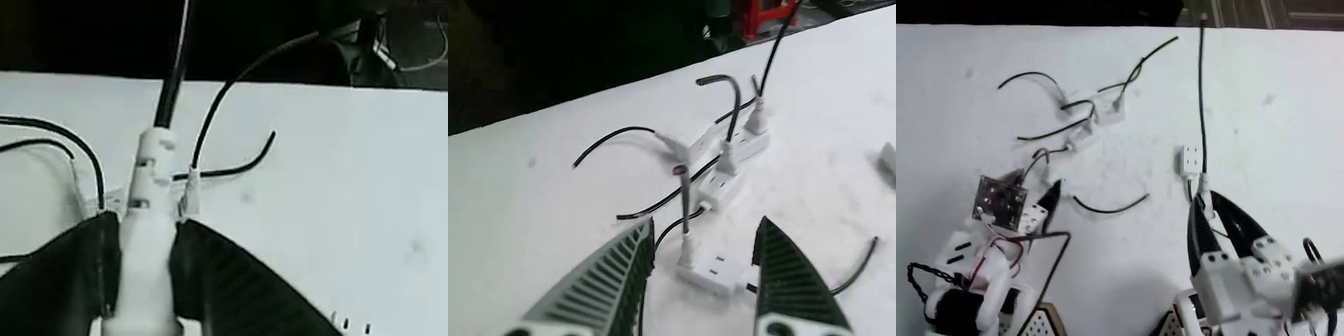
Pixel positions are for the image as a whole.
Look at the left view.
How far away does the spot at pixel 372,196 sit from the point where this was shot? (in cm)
45.4 cm.
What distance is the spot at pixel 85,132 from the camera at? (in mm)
532 mm.
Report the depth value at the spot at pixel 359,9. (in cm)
86.1 cm.
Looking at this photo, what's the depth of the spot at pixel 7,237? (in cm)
45.1 cm.
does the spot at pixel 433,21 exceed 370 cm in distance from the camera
No.
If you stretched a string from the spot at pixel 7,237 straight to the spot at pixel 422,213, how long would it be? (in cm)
28.0 cm.
